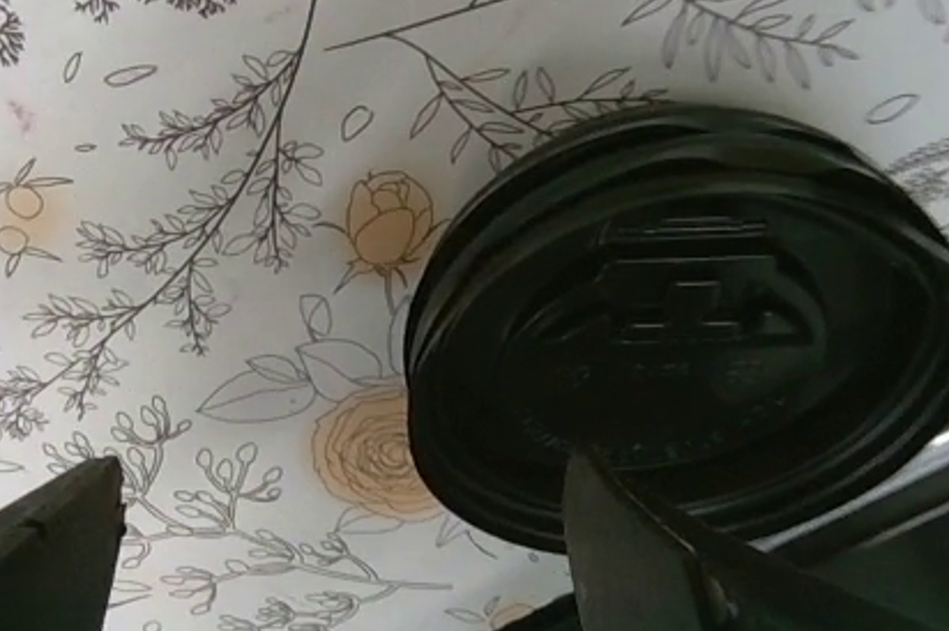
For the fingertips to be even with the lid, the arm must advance 2.1 cm.
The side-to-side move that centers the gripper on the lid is 5.7 cm to the right.
